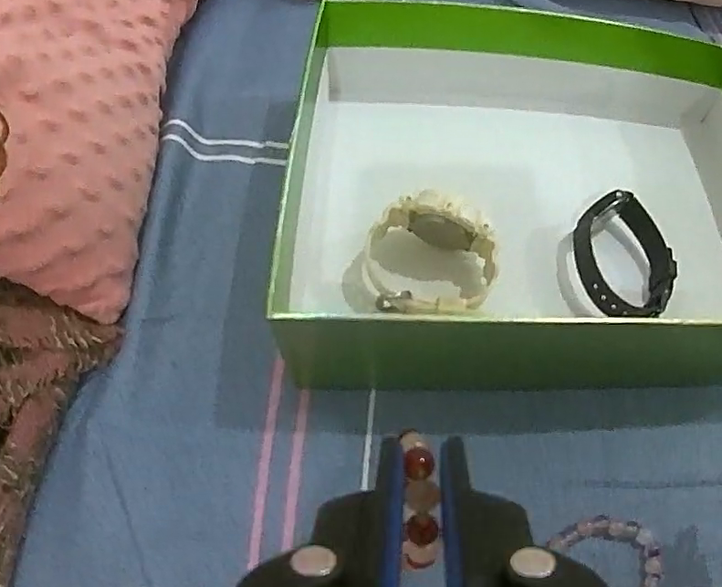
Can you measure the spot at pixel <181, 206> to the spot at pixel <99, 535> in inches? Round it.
7 inches.
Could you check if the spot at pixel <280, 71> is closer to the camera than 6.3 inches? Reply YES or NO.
NO.
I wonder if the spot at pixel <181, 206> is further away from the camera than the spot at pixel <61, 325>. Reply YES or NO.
YES.
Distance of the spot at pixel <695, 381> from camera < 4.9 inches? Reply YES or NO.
NO.
